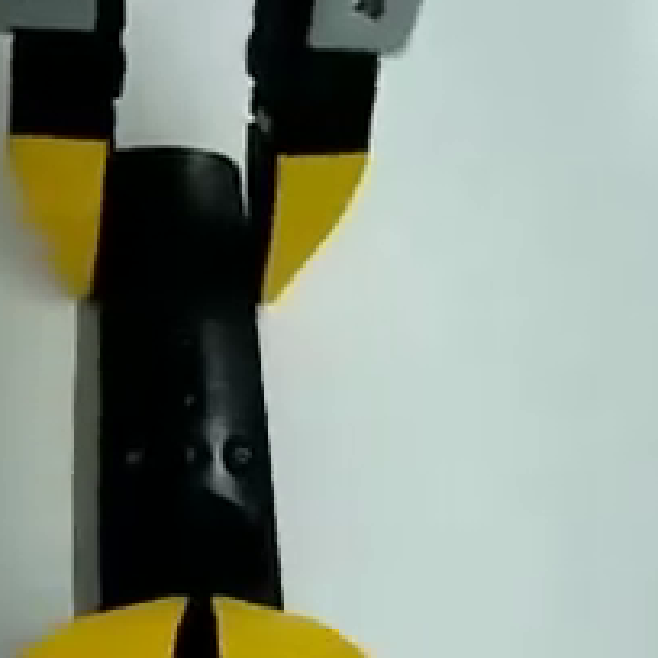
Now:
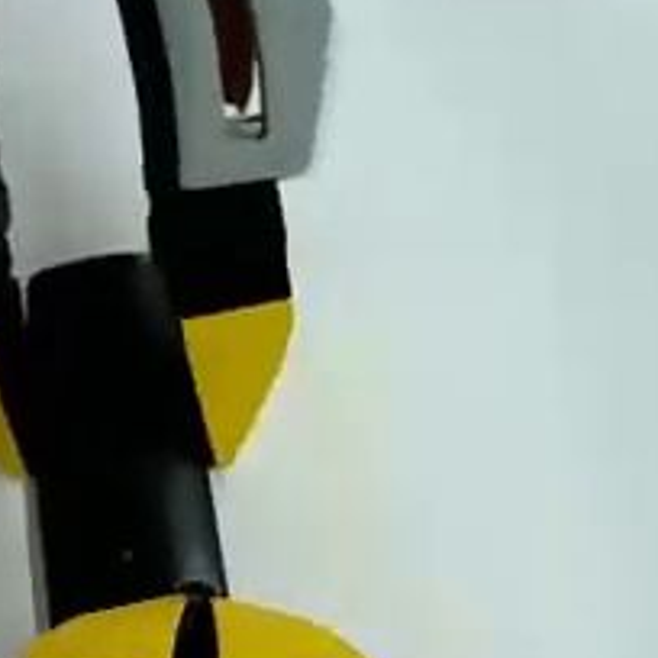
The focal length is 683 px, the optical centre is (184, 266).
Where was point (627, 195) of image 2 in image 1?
[622, 206]
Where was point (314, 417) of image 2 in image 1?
[346, 317]
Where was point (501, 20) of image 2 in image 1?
[535, 44]
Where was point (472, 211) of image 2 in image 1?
[493, 185]
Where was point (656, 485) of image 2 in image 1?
[625, 443]
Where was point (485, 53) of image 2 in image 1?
[518, 66]
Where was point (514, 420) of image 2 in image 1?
[512, 358]
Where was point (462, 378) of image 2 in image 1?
[473, 314]
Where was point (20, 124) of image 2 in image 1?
hidden
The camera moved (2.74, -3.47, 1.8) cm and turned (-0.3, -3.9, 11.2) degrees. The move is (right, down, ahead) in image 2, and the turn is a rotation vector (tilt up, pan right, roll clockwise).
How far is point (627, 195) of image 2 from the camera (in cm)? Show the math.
In image 1: (622, 206)
Lens distortion: too large to triangulate
Estimated depth ≈ 19.7 cm
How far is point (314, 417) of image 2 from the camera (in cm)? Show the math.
In image 1: (346, 317)
Lens distortion: small
Without the rotation = (346, 317) rotated by (0.3, 3.9, -11.2) degrees = (402, 277)
Parallax in y = 277 - 417 = -140 px
Pixels from centre = 277 - 266 = 11 px
Depth = (focal length · move down - pixels from centre · move ahead) / parallax = (683 · (-3.47) - 11 · 1.8) / (-140) = (-2370.01 - 19.8) / (-140) = -2389.81 / (-140) = 17.1 cm
